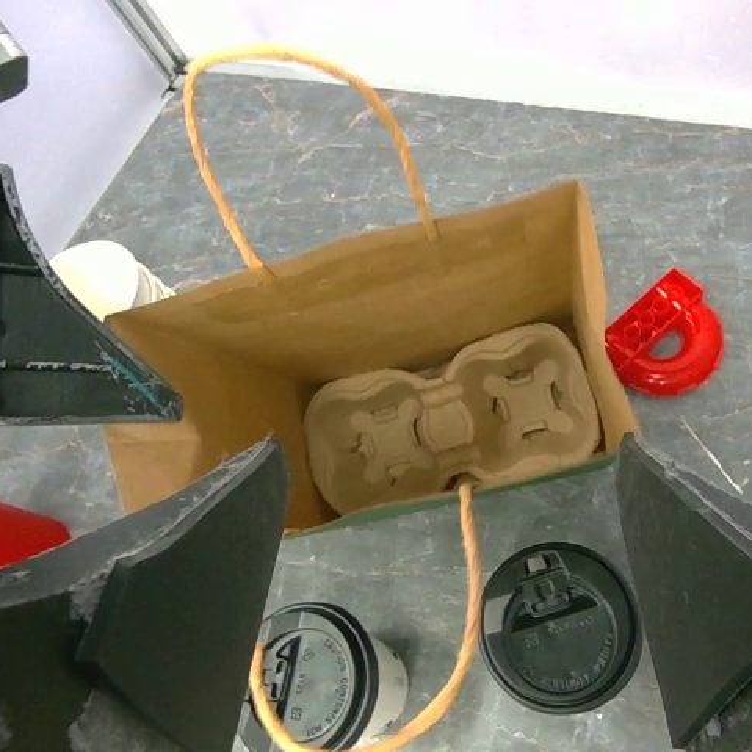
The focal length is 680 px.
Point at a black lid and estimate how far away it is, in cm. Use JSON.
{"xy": [560, 610], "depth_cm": 36.4}
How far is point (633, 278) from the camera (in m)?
0.573
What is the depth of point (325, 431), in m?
0.477
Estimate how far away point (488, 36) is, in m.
0.671
